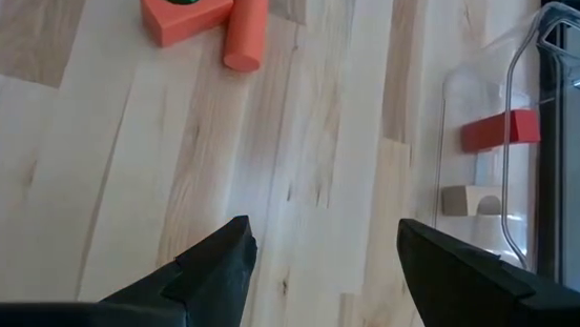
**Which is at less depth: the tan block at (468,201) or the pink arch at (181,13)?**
The pink arch.

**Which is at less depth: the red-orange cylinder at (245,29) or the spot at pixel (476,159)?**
The red-orange cylinder at (245,29).

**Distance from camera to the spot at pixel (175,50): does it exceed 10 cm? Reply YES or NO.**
YES

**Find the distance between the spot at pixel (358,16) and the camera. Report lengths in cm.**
Depth: 34 cm.

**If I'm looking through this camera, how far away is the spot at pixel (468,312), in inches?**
I'd estimate 3 in.

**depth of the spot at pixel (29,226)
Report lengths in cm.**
Its depth is about 22 cm.

